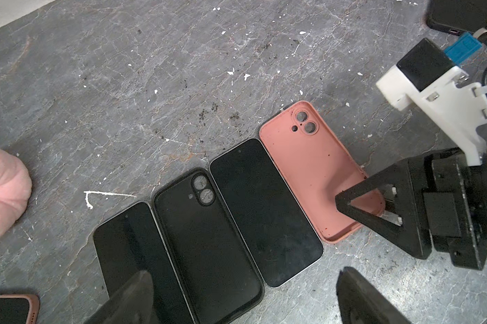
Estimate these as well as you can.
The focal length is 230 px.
Question: If the robot's rightward approach in the camera view was meant to end in line with the black phone near 283,241, which error did it make, stopped short or overshot?
Answer: Stopped short

Question: If I slice the image with a vertical cut through the gripper, which piece, left or right, would contain the black phone near 283,241?
Answer: Right

Question: Poking the pink-cased phone near 317,166 so it moves away from the image's vertical centre line: left or right side?
Answer: Left

